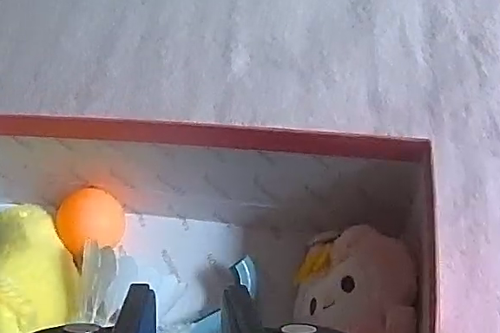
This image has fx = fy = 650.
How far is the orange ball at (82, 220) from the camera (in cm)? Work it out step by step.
Actual size ≈ 3.9 cm
Endpoints: (57, 227), (123, 211)
Size in pixels = √((123 − 57)² + (227 − 211)²) = 68 px
Distance = focal length × actual size ÷ size in pixels = 650 × 3.9 ÷ 68 = 37.3 cm
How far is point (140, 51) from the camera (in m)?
0.486
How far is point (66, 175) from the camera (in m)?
0.370
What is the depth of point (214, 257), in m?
0.368
